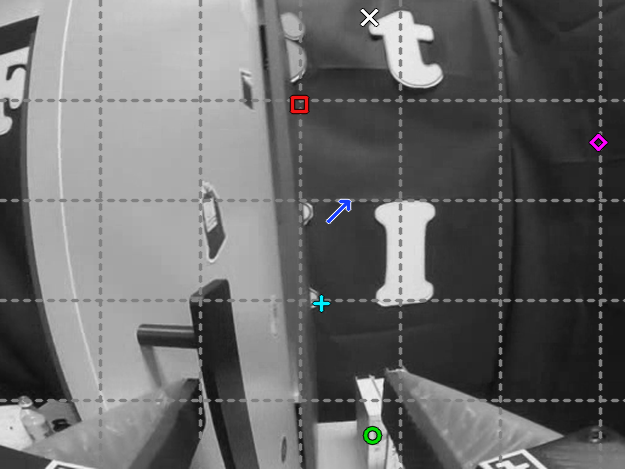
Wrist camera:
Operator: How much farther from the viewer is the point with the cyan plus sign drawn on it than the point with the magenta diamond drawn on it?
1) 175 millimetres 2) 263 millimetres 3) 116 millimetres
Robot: 2
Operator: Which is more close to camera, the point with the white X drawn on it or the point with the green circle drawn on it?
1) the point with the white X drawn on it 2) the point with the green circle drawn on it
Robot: 2
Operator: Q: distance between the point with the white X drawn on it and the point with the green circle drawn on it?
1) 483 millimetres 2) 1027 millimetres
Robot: 2
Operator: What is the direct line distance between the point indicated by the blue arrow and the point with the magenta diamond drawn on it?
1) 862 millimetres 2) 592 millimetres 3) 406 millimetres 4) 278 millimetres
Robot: 2
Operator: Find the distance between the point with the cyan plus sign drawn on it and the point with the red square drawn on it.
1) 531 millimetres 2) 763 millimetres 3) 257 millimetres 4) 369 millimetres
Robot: 1
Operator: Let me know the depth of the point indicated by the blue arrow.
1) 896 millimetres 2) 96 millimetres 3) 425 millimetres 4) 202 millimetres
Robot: 1
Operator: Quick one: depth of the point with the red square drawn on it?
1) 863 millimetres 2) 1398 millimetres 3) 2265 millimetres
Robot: 1
